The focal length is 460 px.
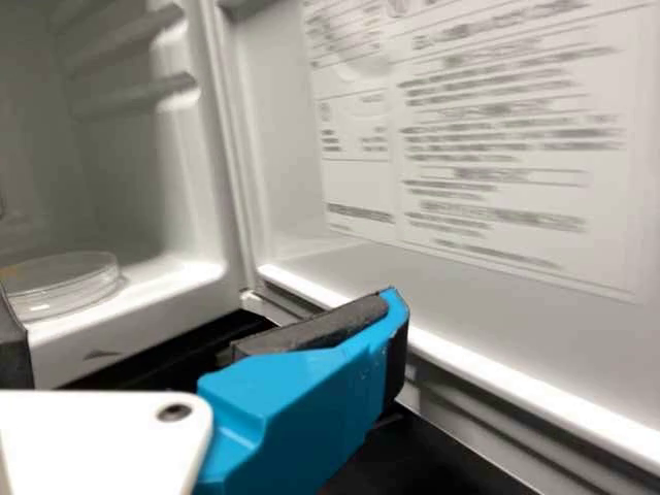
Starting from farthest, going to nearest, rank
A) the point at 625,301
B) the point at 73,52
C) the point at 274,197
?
the point at 73,52 > the point at 274,197 > the point at 625,301

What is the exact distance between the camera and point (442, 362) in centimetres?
18.2

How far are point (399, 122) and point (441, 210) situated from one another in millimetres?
38

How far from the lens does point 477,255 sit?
162 mm

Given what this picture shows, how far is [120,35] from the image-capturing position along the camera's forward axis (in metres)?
0.356

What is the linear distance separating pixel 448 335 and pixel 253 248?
0.598 ft

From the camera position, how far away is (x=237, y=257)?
353mm

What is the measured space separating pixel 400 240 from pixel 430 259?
18mm

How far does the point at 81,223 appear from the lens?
1.687 ft

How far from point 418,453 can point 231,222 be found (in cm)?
19.7

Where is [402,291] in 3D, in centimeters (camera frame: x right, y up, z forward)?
(3.4, -2.1, 20.6)

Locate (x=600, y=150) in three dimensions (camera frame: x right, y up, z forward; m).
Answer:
(0.070, 0.024, 0.119)

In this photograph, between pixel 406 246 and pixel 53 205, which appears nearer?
pixel 406 246

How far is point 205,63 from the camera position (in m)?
0.297

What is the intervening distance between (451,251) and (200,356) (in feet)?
0.759

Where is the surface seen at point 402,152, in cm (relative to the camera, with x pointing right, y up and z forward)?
(3.0, 3.6, 18.0)

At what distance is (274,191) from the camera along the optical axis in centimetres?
28.7

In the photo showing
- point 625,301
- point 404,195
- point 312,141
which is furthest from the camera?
point 312,141

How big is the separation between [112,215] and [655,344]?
49.0 centimetres

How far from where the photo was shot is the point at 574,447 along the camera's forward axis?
5.74 inches

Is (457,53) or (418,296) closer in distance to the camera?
(457,53)

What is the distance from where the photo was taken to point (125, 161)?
0.429 m

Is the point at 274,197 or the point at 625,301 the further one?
the point at 274,197
